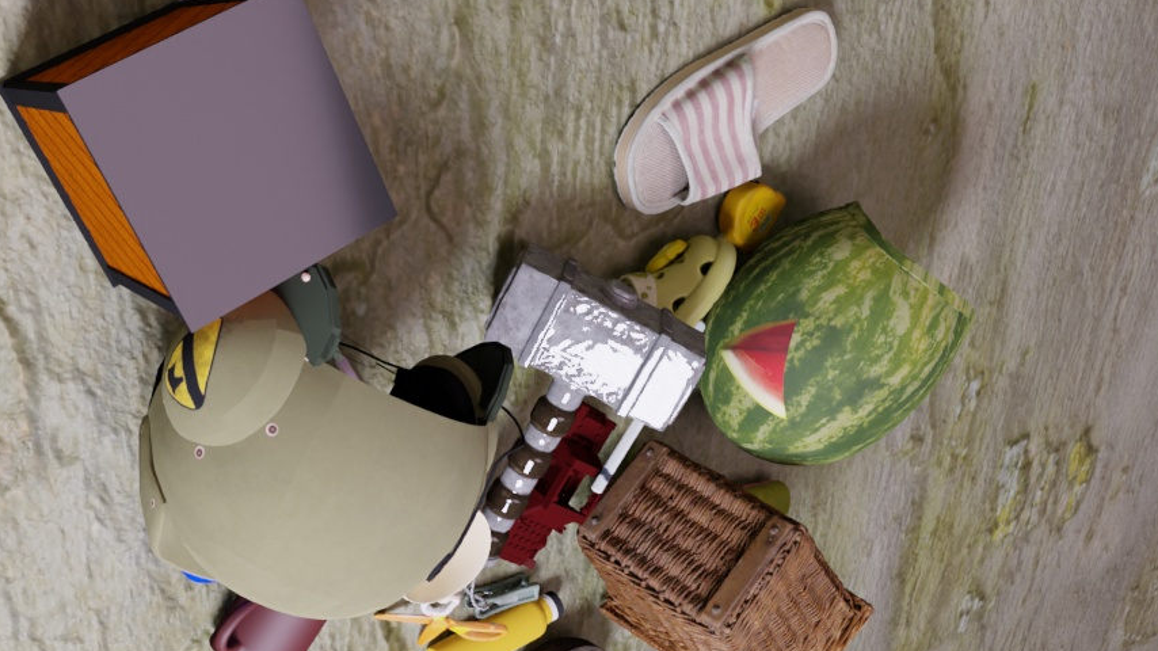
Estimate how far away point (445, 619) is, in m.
1.139
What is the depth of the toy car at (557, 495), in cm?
117.1
